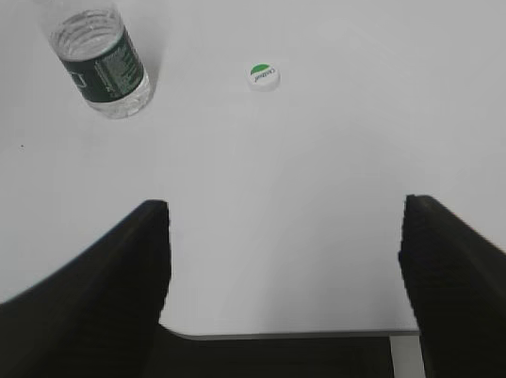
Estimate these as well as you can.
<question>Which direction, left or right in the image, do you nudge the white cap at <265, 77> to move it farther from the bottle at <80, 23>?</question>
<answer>Right</answer>
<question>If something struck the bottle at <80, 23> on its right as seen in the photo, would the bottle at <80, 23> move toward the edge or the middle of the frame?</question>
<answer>The edge</answer>
